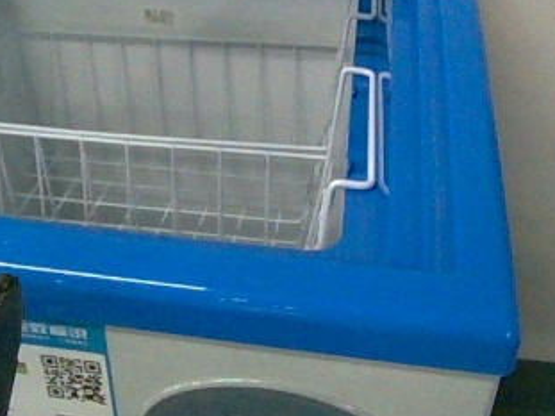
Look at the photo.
Pixel (29, 413) or pixel (225, 302), which one's closer?
Answer:
Going with pixel (225, 302).
Find the depth of the fridge at (464, 240). Use centimetres.
Answer:
About 28.7 centimeters.
Say which is nearer to the lens: pixel (409, 191) or pixel (159, 286).
Answer:
Pixel (159, 286) is nearer the lens.
How much distance separates the camera from pixel (191, 322)? Use centimetres.
Answer:
Pixel (191, 322) sits about 28.0 centimeters away.
What is the true 3D distance from pixel (29, 413) to the fridge at (464, 240)? Use centimetres.
Answer:
About 21.3 centimeters apart.
Not the pixel distance, the real one: how far is pixel (52, 58) from pixel (191, 322)? Use centimetres.
Answer:
Around 67.8 centimeters, point to point.
